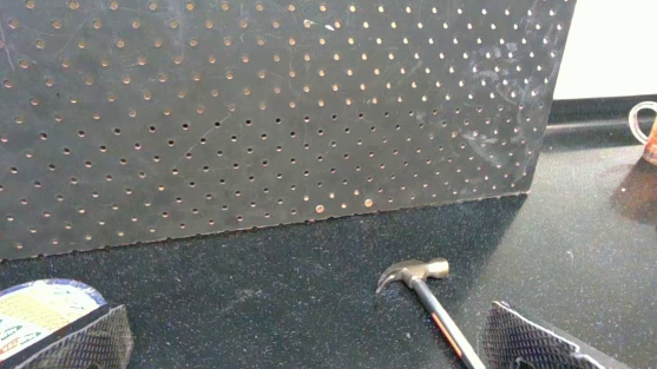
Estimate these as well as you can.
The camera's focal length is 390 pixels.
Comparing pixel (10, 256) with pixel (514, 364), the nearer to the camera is pixel (514, 364).
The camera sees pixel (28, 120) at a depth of 10.5 inches.
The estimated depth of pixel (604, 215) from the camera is 16.7 inches.
